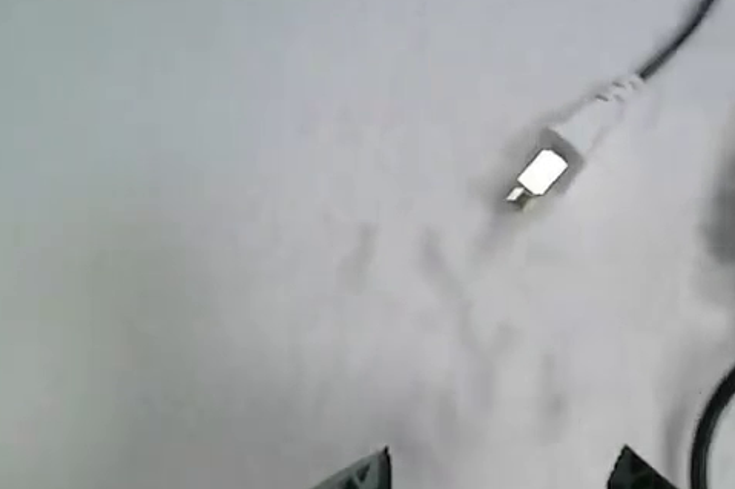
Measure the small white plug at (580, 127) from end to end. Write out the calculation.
Actual span ≈ 4.2 cm
Opposite edges: (514, 205), (624, 78)
Apparent span = √((624 - 514)² + (205 - 78)²) = 168 px
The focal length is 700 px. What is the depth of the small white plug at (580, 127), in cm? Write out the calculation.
Depth = focal length × actual span / apparent span = 700 × 4.2 / 168 = 17.5 cm
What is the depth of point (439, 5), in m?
0.193
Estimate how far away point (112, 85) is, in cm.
20.0
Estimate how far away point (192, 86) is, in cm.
19.7
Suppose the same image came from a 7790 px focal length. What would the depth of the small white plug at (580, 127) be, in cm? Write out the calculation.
Depth = focal length × actual span / apparent span = 7790 × 4.2 / 168 = 194.8 cm
